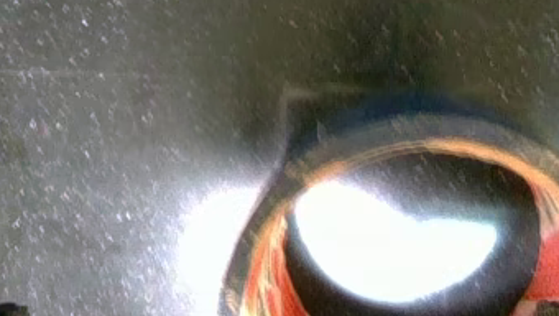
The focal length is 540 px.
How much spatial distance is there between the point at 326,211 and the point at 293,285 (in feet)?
0.09

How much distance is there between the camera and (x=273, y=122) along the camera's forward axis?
16.5 centimetres

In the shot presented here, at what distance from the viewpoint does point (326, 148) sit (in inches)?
4.36

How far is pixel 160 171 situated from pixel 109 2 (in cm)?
5.6

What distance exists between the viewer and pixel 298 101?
163mm

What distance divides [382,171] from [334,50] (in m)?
0.04

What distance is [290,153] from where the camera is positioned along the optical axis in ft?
0.55

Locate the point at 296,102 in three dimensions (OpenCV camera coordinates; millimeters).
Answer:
(5, -17, 163)

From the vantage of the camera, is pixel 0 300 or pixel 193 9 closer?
pixel 193 9

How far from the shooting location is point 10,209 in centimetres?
19.1

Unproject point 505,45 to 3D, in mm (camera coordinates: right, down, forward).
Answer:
(63, -31, 148)

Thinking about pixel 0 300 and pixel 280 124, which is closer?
pixel 280 124

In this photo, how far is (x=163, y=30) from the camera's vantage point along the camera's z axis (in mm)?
167

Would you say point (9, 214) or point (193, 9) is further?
point (9, 214)

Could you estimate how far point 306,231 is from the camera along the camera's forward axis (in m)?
0.17

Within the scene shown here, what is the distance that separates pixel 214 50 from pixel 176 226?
59mm

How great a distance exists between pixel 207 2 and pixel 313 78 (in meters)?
0.04

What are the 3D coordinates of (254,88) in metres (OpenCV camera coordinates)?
(-0.008, -0.021, 0.165)

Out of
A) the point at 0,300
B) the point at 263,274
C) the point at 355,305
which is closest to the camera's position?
the point at 263,274

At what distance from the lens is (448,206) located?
0.16 meters

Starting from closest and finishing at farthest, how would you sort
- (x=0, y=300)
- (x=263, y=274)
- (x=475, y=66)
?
(x=263, y=274) < (x=475, y=66) < (x=0, y=300)

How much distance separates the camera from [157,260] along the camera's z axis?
183 millimetres

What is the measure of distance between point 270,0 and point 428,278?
3.80 inches
